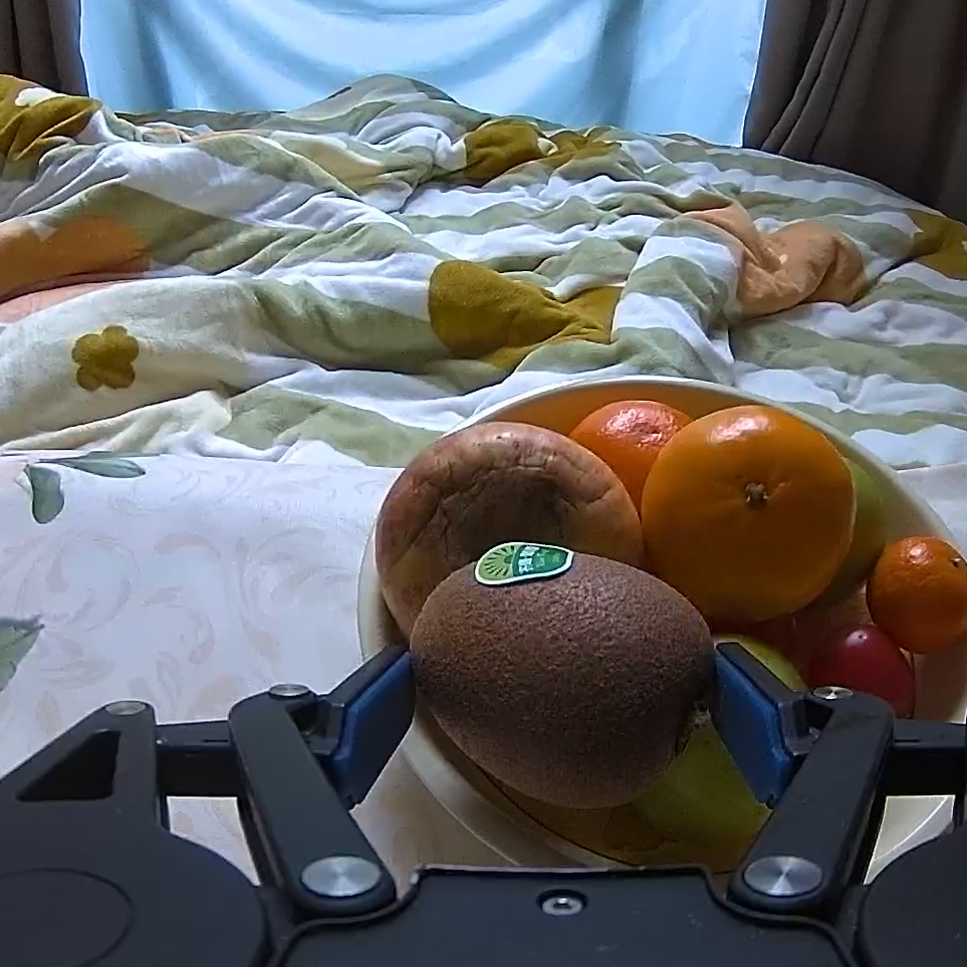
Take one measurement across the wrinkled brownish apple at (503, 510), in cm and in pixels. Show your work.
Physical size ~ 6.3 cm
Edges: (375, 550), (614, 476)
Apparent size = sqrt((614 - 375)**2 + (550 - 476)**2) = 250 px
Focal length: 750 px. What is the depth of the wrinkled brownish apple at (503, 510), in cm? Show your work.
Depth = focal length * physical size / apparent size = 750 * 6.3 / 250 = 18.9 cm
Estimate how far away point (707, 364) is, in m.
0.606
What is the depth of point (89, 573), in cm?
23.0
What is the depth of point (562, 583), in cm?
13.3
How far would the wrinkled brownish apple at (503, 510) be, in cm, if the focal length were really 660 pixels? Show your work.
Depth = focal length * physical size / apparent size = 660 * 6.3 / 250 = 16.6 cm
